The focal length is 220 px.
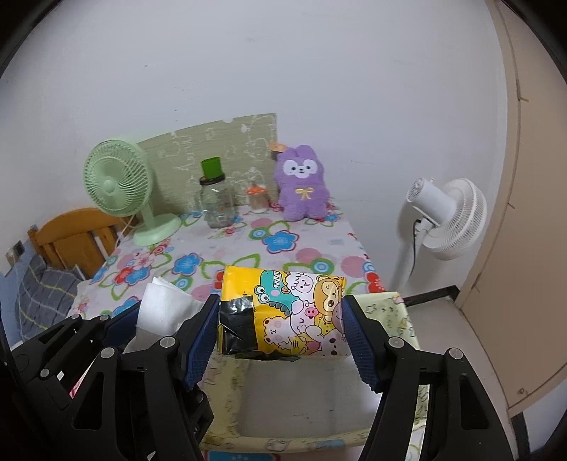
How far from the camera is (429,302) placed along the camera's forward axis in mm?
1100

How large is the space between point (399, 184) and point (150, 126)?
865mm

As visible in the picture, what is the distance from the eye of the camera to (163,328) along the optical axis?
0.366 ft

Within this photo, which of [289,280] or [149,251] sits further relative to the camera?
[149,251]

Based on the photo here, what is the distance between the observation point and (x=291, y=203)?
553 millimetres

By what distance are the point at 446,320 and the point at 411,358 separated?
1364 millimetres

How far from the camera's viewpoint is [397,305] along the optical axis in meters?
0.207

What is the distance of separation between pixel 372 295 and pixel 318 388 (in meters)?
0.127

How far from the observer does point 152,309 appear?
0.115m

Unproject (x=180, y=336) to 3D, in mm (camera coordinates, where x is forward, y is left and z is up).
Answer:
(78, 42, -39)

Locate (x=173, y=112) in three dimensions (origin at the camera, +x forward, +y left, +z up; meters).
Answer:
(0.516, 0.328, 0.395)

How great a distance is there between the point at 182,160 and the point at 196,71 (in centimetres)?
28.9

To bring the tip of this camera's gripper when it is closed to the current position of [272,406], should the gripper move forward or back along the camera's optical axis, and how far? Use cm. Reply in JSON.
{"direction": "forward", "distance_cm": 6.6}

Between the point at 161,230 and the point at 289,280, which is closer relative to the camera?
the point at 289,280

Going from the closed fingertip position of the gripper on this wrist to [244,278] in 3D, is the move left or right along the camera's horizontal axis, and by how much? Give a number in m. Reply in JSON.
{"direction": "left", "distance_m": 0.021}

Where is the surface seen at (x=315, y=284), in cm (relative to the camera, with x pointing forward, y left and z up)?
(11.8, -1.9, -2.2)

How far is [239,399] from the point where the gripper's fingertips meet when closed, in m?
0.156

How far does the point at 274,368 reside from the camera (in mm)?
239

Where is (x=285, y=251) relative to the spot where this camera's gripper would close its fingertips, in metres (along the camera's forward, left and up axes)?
(0.338, -0.007, 0.019)

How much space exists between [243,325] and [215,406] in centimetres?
11.0

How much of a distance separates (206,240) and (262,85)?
462mm

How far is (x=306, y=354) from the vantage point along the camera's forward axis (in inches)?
3.90

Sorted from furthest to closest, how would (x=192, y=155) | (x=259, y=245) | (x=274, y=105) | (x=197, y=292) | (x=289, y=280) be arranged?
(x=192, y=155), (x=274, y=105), (x=259, y=245), (x=197, y=292), (x=289, y=280)

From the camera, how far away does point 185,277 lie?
42.2 cm

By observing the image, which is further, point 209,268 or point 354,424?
point 209,268

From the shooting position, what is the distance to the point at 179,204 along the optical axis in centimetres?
68.4

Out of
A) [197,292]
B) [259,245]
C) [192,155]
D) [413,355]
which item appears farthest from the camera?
[192,155]
